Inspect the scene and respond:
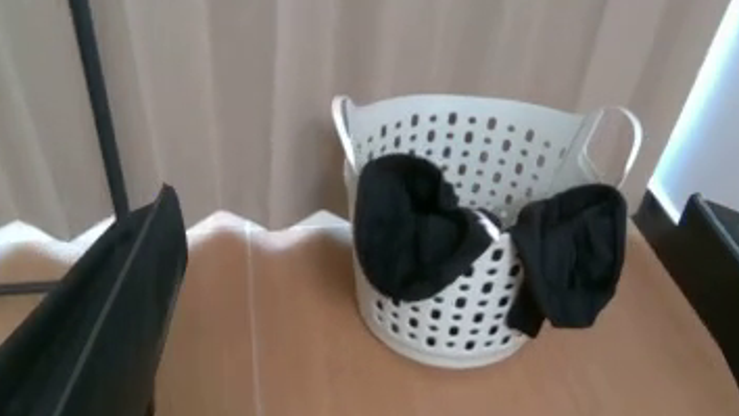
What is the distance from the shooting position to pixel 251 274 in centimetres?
125.2

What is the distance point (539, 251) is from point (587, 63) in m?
0.479

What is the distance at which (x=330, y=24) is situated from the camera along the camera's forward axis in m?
1.108

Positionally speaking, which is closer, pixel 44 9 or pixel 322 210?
pixel 44 9

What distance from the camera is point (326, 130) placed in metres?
1.240

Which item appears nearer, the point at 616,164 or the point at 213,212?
the point at 616,164

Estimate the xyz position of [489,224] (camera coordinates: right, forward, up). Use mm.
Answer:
(153, 857, -22)

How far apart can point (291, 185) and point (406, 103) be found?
0.266m

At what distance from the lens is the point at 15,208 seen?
1233 mm

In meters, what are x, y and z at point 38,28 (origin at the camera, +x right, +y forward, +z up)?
(-0.491, 1.027, 0.266)

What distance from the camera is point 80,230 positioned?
124.5 cm

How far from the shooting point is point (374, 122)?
1.123 meters

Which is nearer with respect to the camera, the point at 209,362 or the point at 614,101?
the point at 209,362

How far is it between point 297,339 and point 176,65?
1.600 feet

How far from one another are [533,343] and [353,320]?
0.318 m

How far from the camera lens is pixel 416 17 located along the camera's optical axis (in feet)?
3.600

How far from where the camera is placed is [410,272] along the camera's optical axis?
0.852 m

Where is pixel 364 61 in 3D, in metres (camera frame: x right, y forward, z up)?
(-0.008, 1.136, 0.240)

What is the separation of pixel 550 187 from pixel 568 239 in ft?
0.944

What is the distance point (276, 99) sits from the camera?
1.130 meters

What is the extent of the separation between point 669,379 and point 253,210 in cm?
80.8
